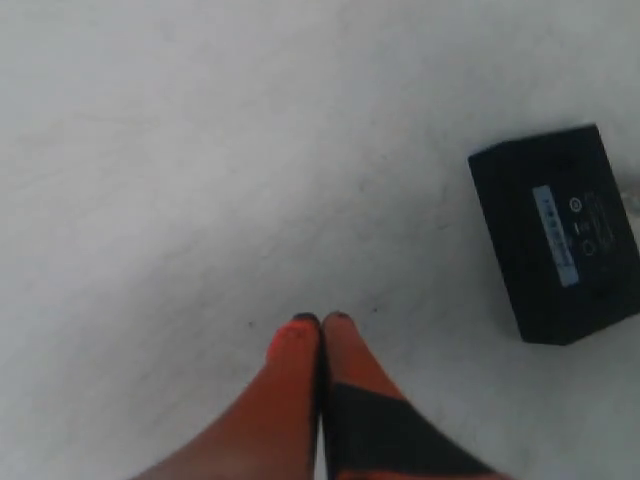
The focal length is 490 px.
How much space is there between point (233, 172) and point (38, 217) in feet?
0.21

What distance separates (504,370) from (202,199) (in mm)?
141

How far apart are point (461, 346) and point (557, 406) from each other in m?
0.05

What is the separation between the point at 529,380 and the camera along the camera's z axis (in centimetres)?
21.0

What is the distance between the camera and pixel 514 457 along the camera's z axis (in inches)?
7.88

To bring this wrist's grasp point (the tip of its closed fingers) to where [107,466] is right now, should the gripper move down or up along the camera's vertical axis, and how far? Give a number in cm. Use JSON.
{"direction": "down", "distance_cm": 4.3}

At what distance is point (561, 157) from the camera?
19.6 cm

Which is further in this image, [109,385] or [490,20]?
[490,20]

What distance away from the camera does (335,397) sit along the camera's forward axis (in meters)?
0.09

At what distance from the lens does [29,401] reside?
0.14 m

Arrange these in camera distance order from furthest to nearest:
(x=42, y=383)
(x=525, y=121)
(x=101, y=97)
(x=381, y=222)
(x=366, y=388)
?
(x=525, y=121) → (x=381, y=222) → (x=101, y=97) → (x=42, y=383) → (x=366, y=388)

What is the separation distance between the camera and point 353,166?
0.657 feet

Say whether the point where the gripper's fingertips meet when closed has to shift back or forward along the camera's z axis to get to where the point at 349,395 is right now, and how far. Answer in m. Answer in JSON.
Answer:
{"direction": "back", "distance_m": 0.038}

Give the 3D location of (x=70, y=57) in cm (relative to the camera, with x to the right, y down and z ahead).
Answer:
(-8.4, -5.5, 16.9)

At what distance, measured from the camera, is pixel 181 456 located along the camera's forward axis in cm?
6.2

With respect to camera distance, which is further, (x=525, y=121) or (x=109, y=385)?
(x=525, y=121)

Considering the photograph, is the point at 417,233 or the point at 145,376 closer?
the point at 145,376

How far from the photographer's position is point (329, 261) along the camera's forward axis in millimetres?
188

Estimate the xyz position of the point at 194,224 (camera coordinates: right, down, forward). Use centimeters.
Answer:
(-4.4, 0.2, 17.3)

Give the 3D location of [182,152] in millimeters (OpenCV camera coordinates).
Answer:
(-49, -23, 176)

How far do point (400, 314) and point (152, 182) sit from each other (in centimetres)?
10.6

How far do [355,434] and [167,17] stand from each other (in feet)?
0.55

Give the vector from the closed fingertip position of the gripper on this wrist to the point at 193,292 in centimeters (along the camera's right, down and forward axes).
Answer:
(-4.4, -0.6, 4.9)

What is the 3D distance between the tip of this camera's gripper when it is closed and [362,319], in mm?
71

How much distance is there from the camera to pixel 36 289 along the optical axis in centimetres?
15.2

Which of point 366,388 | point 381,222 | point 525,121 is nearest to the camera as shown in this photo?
point 366,388

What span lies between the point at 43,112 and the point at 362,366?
0.448 feet
